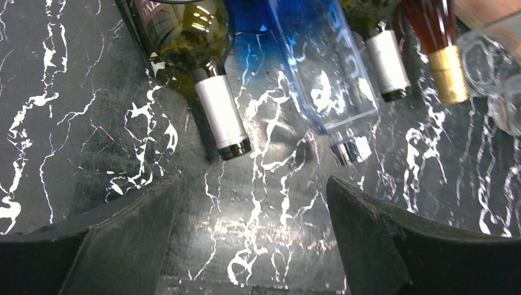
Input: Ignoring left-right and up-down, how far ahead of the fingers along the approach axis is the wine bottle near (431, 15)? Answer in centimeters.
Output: around 21.8 centimeters
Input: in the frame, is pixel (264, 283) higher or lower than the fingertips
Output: lower
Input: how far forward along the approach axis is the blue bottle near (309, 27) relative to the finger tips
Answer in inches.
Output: around 8.6 inches
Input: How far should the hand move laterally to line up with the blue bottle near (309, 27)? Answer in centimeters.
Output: 6.4 centimeters right
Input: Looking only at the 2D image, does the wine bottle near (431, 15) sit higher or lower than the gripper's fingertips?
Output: higher
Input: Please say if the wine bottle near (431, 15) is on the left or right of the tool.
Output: right
